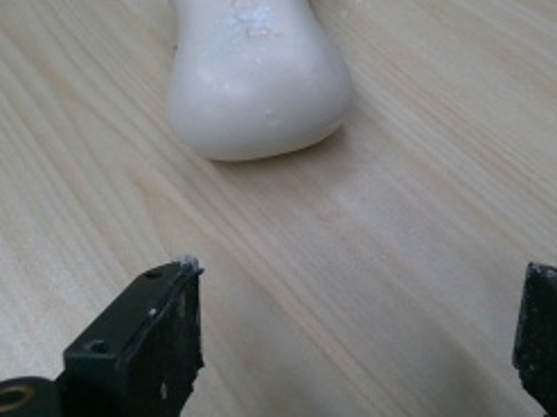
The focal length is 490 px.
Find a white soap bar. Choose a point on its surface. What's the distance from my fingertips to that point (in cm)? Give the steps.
Where the fingertips would meet: pixel (349, 283), depth ≈ 11.2 cm
White soap bar: pixel (260, 91), depth ≈ 12.4 cm
Ahead = object depth - fingertip depth = 12.4 - 11.2 = 1.2 cm
Right of the fingertips ≈ -2.2 cm
Down from the fingertips ≈ -4.8 cm
Total distance = sqrt(ahead^2 + right^2 + down^2) = sqrt(1.2^2 + (-2.2)^2 + (-4.8)^2) = 5.4 cm
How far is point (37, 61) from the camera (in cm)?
16.9
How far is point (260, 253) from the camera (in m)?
0.138
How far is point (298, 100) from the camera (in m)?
0.125
